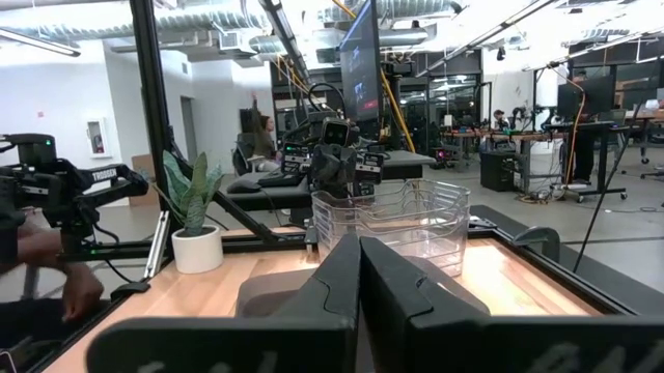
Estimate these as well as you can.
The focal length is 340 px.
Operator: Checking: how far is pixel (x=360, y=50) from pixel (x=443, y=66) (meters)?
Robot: 4.81
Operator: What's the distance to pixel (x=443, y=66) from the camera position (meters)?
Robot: 5.46
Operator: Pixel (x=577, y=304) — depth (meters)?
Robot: 0.48
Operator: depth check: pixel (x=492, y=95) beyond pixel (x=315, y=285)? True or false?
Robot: true
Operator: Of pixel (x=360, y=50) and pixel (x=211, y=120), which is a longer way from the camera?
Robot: pixel (x=211, y=120)
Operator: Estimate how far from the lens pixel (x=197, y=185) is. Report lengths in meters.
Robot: 0.66
